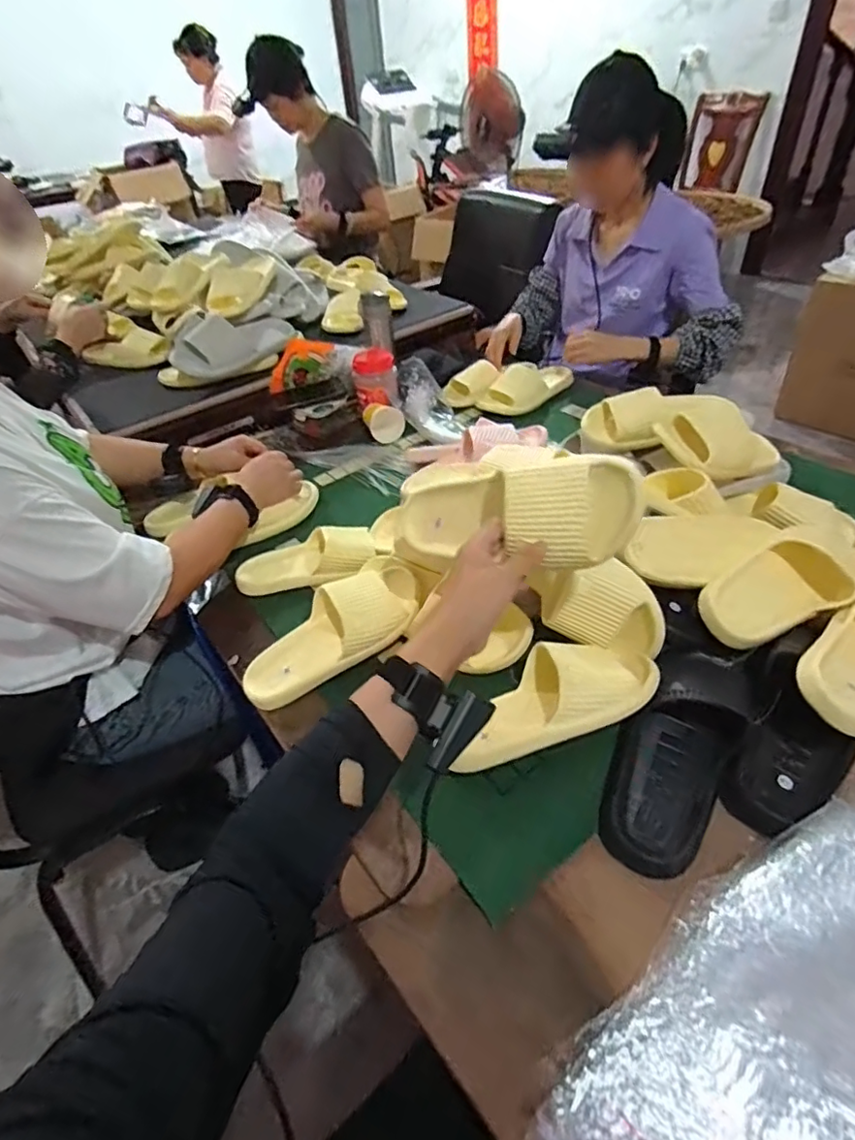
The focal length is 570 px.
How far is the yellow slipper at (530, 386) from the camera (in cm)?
123.5
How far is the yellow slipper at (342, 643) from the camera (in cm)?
71.1
